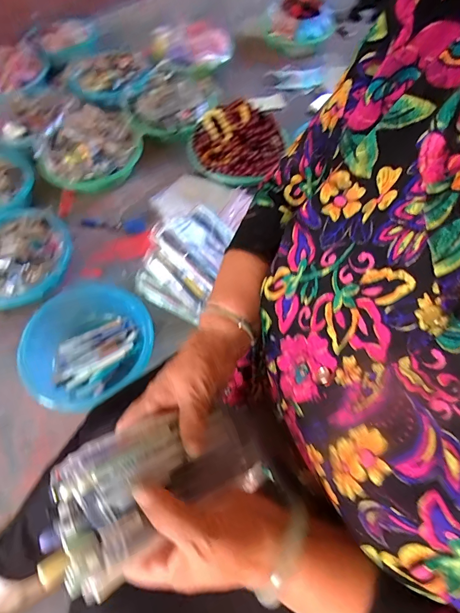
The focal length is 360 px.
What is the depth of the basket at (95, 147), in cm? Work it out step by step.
Edge pixels: (36, 148), (143, 148)
True size ≈ 25.5 cm
Apparent size = 143 − 36 = 107 px
Distance = focal length × true size / apparent size = 360 × 25.5 / 107 = 85.8 cm
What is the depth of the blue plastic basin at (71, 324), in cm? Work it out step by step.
Edge pixels: (17, 346), (153, 345)
True size ≈ 25.2 cm
Apparent size = √((153 − 17)² + (346 − 345)²) = 136 px
Distance = focal length × true size / apparent size = 360 × 25.2 / 136 = 66.7 cm
